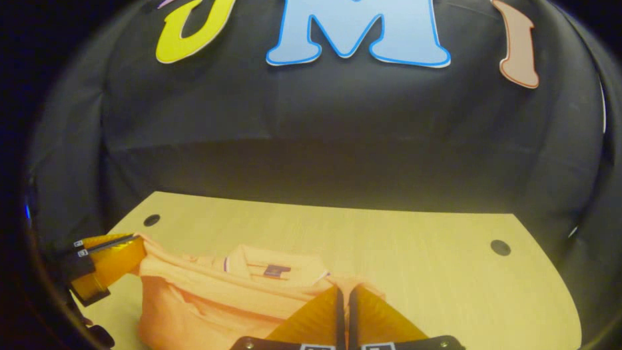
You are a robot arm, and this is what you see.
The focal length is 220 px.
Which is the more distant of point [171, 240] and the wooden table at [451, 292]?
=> point [171, 240]
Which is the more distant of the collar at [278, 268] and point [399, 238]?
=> point [399, 238]
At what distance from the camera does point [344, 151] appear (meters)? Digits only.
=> 0.420
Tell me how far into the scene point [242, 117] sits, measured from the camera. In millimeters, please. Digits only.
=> 432
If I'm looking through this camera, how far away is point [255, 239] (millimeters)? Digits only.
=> 372
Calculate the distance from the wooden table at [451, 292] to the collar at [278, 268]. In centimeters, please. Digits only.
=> 27.4
